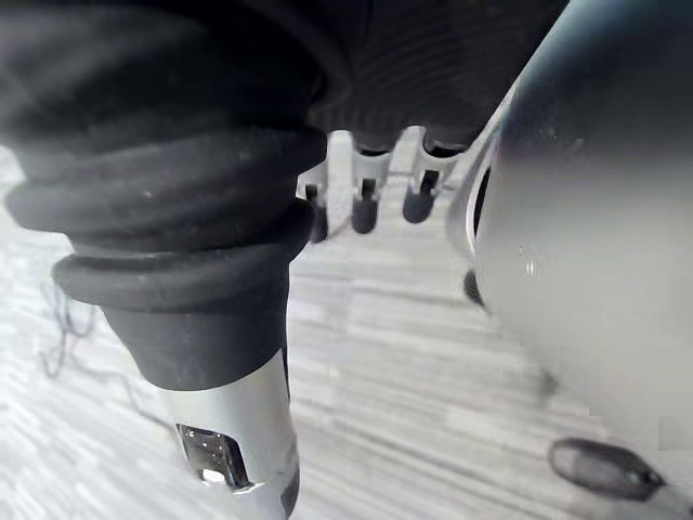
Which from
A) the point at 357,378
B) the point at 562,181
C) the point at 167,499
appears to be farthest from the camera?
the point at 167,499

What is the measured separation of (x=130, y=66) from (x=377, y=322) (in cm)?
65.0

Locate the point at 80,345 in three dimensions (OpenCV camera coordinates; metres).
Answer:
(-0.901, 0.255, 1.140)

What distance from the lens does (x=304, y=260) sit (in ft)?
2.50

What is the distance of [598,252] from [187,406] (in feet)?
0.38

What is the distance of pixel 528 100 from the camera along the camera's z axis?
0.369 feet

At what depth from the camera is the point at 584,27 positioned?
0.09 m

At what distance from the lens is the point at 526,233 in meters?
0.12

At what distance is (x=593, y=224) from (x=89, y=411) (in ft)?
4.64

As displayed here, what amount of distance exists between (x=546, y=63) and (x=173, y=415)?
5.80 inches

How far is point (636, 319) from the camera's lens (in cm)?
8.7

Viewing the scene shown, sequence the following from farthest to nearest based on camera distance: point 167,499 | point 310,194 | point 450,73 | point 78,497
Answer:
point 78,497 → point 167,499 → point 310,194 → point 450,73

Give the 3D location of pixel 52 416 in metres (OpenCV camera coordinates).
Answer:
(-1.051, 0.530, 1.188)

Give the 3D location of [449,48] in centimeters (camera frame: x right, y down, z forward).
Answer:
(2.3, -4.6, 6.8)

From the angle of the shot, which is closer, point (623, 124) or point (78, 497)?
point (623, 124)

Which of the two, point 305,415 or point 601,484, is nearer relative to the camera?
point 601,484

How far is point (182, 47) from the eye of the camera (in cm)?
3.7

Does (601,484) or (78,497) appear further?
(78,497)

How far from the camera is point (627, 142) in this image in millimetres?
85

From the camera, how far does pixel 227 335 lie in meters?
0.06

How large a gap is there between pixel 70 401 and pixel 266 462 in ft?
4.77

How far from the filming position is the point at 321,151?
62mm

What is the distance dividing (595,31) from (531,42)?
0.05m
